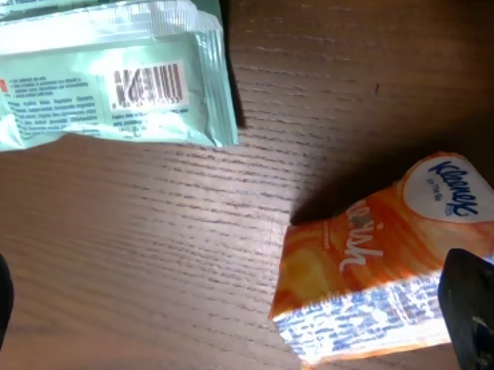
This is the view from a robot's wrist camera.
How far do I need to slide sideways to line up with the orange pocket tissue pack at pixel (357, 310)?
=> Estimate: 3.8 cm right.
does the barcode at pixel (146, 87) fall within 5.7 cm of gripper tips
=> No.
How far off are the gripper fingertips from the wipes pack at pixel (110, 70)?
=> Close to 8.9 cm.
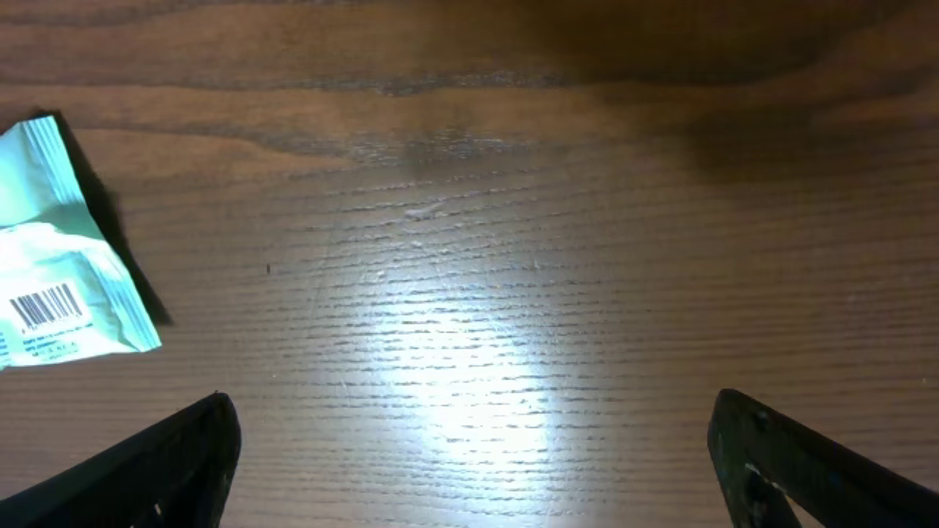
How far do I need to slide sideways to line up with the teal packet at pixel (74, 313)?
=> Estimate: 14.0 cm left.
